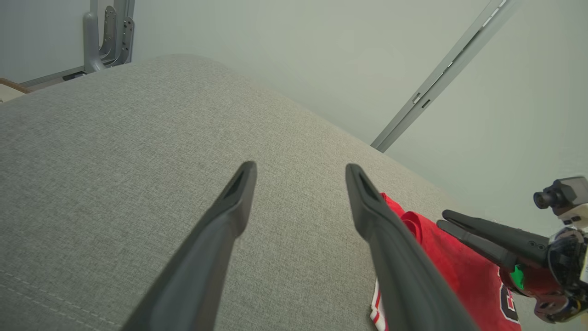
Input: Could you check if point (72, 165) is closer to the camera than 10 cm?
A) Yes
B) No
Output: B
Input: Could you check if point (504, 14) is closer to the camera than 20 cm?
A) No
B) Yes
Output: A
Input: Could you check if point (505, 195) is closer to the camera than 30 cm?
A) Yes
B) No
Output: B
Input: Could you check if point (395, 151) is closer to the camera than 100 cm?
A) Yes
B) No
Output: A
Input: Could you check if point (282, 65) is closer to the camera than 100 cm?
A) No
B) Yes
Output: B
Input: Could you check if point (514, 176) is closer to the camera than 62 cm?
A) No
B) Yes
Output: A
